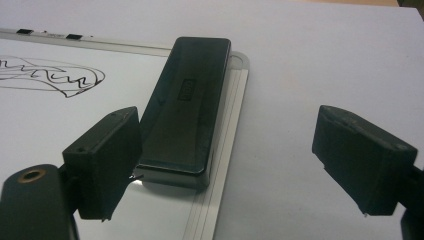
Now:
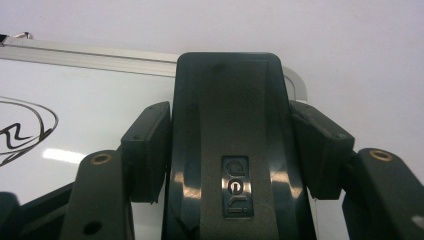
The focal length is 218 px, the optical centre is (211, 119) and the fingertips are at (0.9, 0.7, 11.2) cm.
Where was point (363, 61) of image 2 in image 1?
[300, 54]
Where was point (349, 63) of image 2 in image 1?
[290, 54]
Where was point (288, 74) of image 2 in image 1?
[239, 55]
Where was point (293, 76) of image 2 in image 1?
[242, 56]
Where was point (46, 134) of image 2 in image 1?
[98, 82]
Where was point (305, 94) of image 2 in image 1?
[248, 67]
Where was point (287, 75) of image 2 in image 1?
[238, 55]
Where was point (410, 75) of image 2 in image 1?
[331, 63]
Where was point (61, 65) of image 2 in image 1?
[110, 50]
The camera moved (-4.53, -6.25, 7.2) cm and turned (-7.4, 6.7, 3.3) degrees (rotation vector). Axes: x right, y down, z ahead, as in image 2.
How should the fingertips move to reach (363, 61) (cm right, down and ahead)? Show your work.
Match in image 1: (300, 54)
Lens distortion: small
Without the rotation = (300, 54) rotated by (7.4, -6.7, -3.3) degrees = (270, 21)
Disparity in x = 270 - 363 = -93 px
Pixels from centre = 270 - 211 = 59 px
Depth = (focal length * move right - pixels from centre * move ahead) / disparity = (218 * (-4.53) - 59 * 7.2) / (-93) = (-987.54 - 424.8) / (-93) = -1412.34 / (-93) = 15.2 cm
Right of the camera = (x - centre x) * depth / focal length = (363 - 211) * 15.2 / 218 = 10.6 cm
Down from the camera = (y - centre y) * depth / focal length = (61 - 119) * 15.2 / 218 = -4.0 cm
Offset = (right, down, depth) - fingertips = (10.6, -4.0, 15.2) - (0.9, 0.7, 11.2) = (9.7, -4.7, 4.0) cm
Between the fingers? no
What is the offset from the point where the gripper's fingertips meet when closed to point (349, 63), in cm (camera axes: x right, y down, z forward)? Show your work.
Match in image 1: (290, 54)
Lens distortion: small
Without the rotation = (290, 54) rotated by (7.4, -6.7, -3.3) degrees = (261, 21)
Disparity in x = 261 - 349 = -88 px
Pixels from centre = 261 - 211 = 50 px
Depth = (focal length * move right - pixels from centre * move ahead) / disparity = (218 * (-4.53) - 50 * 7.2) / (-88) = (-987.54 - 360) / (-88) = -1347.54 / (-88) = 15.3 cm
Right of the camera = (x - centre x) * depth / focal length = (349 - 211) * 15.3 / 218 = 9.7 cm
Down from the camera = (y - centre y) * depth / focal length = (63 - 119) * 15.3 / 218 = -3.9 cm
Offset = (right, down, depth) - fingertips = (9.7, -3.9, 15.3) - (0.9, 0.7, 11.2) = (8.8, -4.6, 4.1) cm
Between the fingers? no
